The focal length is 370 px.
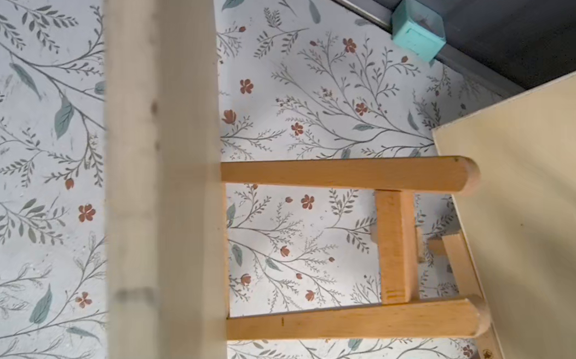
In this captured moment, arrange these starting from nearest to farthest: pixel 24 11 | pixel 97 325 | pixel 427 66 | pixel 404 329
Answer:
pixel 404 329, pixel 97 325, pixel 24 11, pixel 427 66

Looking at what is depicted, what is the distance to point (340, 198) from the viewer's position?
0.444 m

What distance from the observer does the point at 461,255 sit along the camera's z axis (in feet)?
1.386

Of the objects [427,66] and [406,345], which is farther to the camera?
[427,66]

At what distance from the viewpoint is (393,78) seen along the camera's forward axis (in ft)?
1.617

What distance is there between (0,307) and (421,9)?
56.0 centimetres

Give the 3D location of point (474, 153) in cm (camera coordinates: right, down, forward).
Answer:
(19.5, -2.4, 40.6)

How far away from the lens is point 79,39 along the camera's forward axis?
1.222 feet

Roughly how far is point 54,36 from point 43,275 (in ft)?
0.727

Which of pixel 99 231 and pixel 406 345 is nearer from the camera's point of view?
pixel 99 231

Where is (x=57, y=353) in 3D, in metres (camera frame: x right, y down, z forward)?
(-0.218, 0.155, 0.323)

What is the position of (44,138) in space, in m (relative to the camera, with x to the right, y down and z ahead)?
(-0.239, -0.037, 0.348)

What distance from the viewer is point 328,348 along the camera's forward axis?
0.412 metres

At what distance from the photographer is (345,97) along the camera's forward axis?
466 millimetres

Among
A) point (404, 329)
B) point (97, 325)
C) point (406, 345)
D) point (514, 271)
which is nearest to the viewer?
point (404, 329)

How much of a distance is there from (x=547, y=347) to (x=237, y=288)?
32.8 centimetres

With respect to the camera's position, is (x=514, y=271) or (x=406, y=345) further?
(x=406, y=345)

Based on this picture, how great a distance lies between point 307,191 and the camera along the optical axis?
43.1 centimetres

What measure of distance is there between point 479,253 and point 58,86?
0.474 meters

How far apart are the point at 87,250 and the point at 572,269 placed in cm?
46.8

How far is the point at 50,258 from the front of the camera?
1.094 ft

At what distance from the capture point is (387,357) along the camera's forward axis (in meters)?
0.435

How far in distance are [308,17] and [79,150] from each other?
11.73 inches
